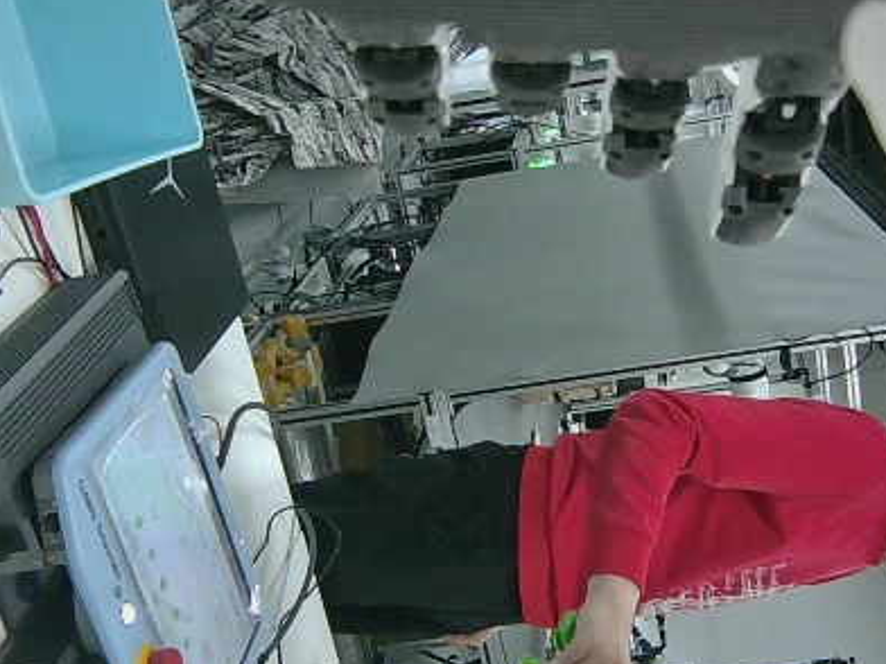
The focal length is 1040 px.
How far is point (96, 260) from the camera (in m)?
0.940
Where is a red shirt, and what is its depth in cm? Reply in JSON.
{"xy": [713, 500], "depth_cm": 155.6}
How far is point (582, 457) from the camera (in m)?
1.593
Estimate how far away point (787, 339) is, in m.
2.323
